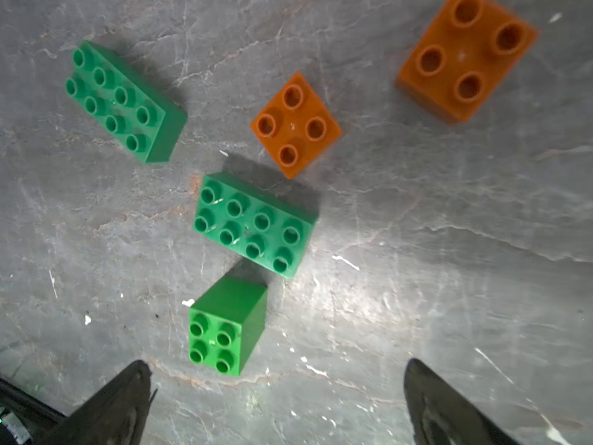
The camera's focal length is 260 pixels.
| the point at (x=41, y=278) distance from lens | 21.9 cm |
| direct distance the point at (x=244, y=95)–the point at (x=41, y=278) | 24.7 cm |
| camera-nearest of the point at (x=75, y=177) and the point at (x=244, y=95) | the point at (x=244, y=95) |
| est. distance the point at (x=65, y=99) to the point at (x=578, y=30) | 27.2 cm |
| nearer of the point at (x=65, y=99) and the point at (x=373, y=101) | the point at (x=373, y=101) |
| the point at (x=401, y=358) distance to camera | 15.3 cm |
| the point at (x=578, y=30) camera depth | 10.5 cm |
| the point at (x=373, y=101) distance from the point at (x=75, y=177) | 21.1 cm |
